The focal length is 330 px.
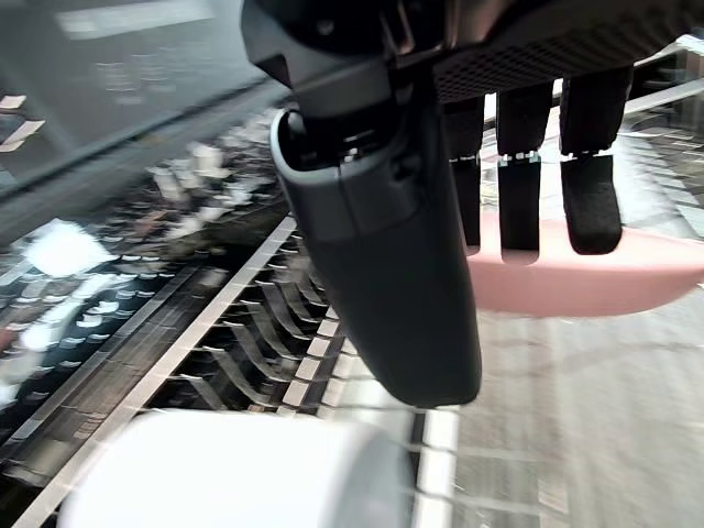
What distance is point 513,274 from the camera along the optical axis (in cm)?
15.0

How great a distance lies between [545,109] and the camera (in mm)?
110

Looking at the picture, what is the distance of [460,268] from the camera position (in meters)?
0.07

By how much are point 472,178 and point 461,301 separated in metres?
0.07

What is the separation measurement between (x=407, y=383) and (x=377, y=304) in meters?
0.03

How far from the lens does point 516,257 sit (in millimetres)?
143

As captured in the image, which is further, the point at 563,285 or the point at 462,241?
the point at 563,285

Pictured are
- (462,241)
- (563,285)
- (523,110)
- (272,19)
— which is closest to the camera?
(272,19)

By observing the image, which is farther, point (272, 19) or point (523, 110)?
point (523, 110)

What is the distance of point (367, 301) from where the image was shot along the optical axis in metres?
0.07

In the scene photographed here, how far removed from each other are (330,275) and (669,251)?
0.18 metres

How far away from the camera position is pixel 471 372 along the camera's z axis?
0.08 meters

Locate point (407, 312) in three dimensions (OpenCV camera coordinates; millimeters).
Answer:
(10, 9, 68)

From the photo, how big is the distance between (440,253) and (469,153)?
7.8 centimetres

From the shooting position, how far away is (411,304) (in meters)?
0.07

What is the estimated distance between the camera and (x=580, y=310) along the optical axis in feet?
0.53

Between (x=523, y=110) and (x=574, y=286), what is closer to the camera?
(x=523, y=110)

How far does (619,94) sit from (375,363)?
114mm

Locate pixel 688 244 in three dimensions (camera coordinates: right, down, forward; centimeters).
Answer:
(16.4, -1.2, 16.5)

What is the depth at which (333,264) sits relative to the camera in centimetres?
6.3

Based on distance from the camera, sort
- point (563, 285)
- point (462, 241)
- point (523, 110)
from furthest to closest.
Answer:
point (563, 285), point (523, 110), point (462, 241)

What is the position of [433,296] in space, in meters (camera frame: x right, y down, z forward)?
(0.015, 0.006, 0.066)

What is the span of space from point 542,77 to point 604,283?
12.2 cm
